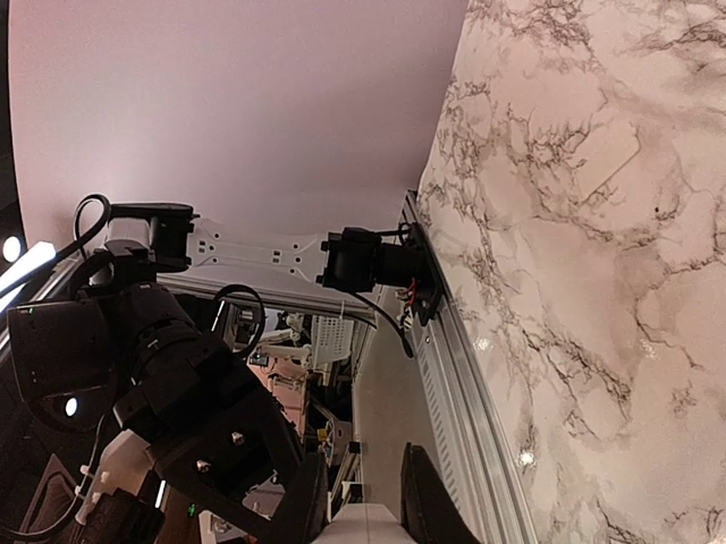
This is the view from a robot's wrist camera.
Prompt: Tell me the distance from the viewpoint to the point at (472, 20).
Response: 47.6cm

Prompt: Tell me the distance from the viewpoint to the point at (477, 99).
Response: 44.6cm

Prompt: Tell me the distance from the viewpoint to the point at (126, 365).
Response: 19.8cm

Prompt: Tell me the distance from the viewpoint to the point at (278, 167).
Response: 70.1cm

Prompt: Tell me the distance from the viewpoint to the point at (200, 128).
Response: 65.0cm

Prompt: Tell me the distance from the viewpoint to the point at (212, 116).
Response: 63.9cm

